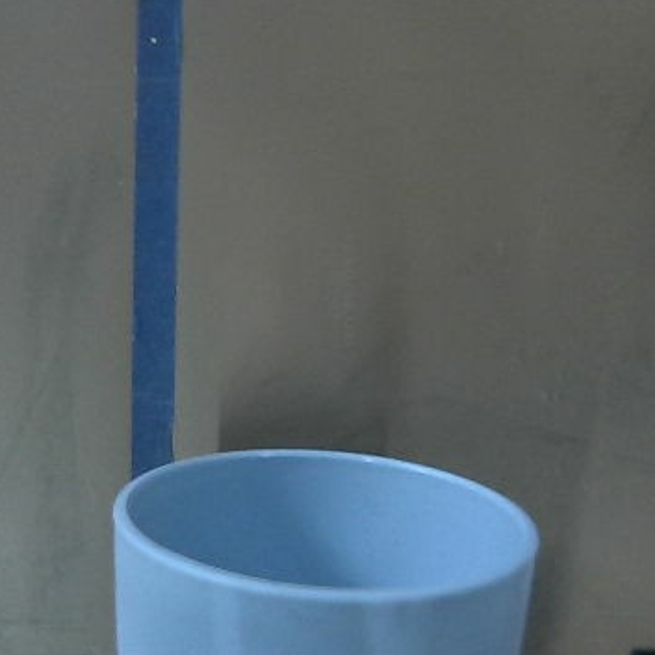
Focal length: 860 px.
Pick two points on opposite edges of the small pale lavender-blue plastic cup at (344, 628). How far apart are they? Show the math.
True span ~ 7.3 cm
Edges: (117, 628), (522, 628)
Apparent span = 522 - 117 = 405 px
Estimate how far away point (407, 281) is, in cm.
19.9
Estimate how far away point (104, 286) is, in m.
0.199
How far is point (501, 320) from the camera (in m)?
0.199
